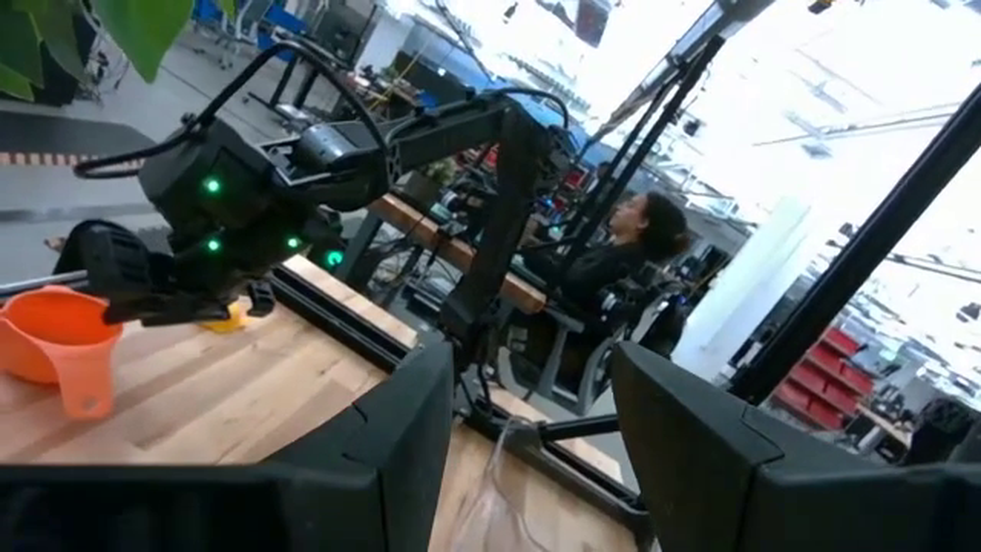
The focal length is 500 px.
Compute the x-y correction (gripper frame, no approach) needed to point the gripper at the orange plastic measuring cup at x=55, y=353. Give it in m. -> left by 0.352 meters, down by 0.128 meters
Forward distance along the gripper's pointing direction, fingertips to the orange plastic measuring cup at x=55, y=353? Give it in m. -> 0.242 meters
